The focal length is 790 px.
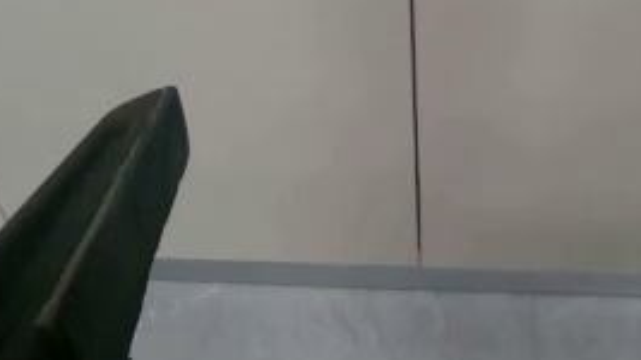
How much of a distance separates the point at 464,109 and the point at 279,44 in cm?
16.3

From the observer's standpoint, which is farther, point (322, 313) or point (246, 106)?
point (322, 313)

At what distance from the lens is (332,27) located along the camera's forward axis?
61.6 cm

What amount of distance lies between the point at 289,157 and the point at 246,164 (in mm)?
44

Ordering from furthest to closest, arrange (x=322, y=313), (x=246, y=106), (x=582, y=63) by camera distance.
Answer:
(x=322, y=313)
(x=246, y=106)
(x=582, y=63)

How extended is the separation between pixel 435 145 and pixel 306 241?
19.8 cm

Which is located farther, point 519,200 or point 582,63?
point 519,200

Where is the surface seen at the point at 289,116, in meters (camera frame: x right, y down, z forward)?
(-0.025, -0.055, 0.695)

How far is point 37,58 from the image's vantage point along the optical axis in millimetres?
685

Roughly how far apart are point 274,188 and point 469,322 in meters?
0.307

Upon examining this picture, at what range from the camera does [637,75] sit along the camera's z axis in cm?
60.5

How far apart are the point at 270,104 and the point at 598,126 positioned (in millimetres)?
283

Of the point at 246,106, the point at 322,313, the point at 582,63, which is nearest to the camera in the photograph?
the point at 582,63

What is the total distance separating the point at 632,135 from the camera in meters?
0.654

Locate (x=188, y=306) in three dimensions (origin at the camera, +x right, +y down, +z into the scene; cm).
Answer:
(-15.6, 15.2, 98.6)

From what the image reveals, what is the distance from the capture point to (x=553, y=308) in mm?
910

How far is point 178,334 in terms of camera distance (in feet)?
3.158

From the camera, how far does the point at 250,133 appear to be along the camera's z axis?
2.352 feet

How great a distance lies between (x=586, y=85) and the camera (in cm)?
62.1

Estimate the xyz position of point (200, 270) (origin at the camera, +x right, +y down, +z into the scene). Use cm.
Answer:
(-14.1, 10.9, 98.5)

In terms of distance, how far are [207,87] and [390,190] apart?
0.196 metres

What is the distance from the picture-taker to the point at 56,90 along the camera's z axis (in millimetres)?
708

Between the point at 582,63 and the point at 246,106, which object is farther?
the point at 246,106
